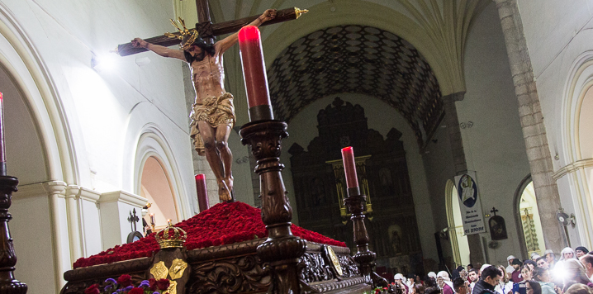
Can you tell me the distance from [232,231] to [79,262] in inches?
30.5

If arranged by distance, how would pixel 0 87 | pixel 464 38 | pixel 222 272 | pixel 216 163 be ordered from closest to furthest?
pixel 222 272 → pixel 216 163 → pixel 0 87 → pixel 464 38

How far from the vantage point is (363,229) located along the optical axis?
5383 millimetres

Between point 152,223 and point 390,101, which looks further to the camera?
point 390,101

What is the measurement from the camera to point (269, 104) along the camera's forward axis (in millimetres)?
2311

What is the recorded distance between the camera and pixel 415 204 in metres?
28.2

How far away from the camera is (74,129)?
6.41m

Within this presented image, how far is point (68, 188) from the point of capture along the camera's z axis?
19.8 ft

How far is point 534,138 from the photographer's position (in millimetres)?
11663

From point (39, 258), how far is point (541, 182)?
355 inches

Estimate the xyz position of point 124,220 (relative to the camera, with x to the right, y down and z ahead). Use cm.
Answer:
(-190, 80, 707)

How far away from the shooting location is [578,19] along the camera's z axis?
30.5ft

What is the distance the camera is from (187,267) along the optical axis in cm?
267

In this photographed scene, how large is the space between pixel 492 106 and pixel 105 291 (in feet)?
56.2

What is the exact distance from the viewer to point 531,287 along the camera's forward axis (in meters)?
4.90

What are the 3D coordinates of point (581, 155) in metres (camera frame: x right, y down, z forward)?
(4.62, 0.14, 10.21)

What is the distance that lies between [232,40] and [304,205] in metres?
24.6

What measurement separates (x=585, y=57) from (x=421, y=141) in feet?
60.8

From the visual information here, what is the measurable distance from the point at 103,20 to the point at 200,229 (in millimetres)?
5554

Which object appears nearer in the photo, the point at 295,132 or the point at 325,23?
the point at 325,23

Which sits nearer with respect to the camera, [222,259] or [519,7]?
[222,259]

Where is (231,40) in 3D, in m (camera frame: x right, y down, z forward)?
(-0.43, -0.70, 4.22)

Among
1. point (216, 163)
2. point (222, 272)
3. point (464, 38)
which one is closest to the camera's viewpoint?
point (222, 272)
